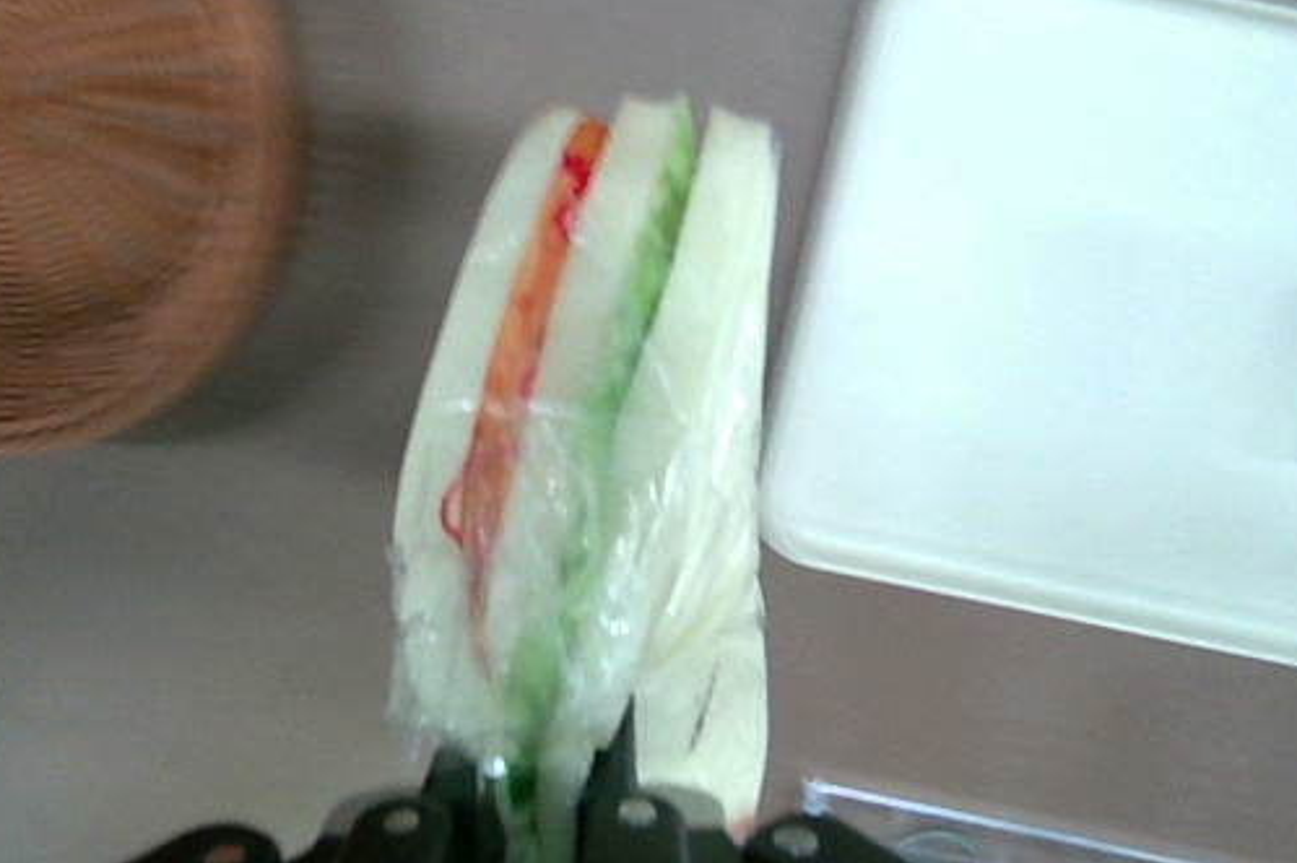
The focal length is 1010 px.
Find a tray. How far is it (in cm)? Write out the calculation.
Location: (1087, 300)
Edge pixels: (1121, 631), (1252, 0)
Size in pixels = √((1252 − 1121)² + (631 − 0)²) = 644 px
Physical size ≈ 27.0 cm
Depth = focal length × physical size / size in pixels = 1010 × 27.0 / 644 = 42.3 cm
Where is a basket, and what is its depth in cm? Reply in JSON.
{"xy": [35, 92], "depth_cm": 40.8}
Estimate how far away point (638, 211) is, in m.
0.165
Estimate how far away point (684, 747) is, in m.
0.136
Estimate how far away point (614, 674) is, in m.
0.131
